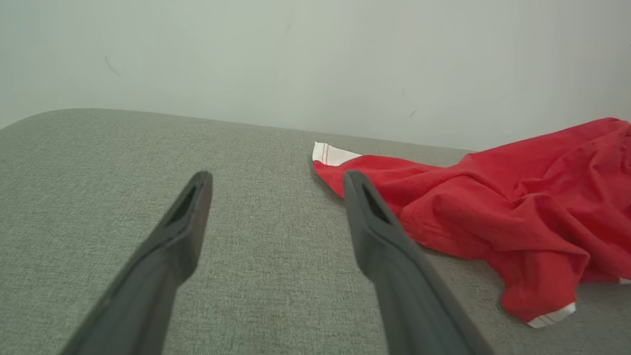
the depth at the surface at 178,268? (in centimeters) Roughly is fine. around 8 cm
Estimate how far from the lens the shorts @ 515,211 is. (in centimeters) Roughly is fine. around 25 cm
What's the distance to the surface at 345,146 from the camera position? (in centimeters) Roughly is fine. around 43 cm
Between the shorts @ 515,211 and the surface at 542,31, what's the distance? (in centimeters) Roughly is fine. around 52 cm
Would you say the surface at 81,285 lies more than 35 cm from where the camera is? no
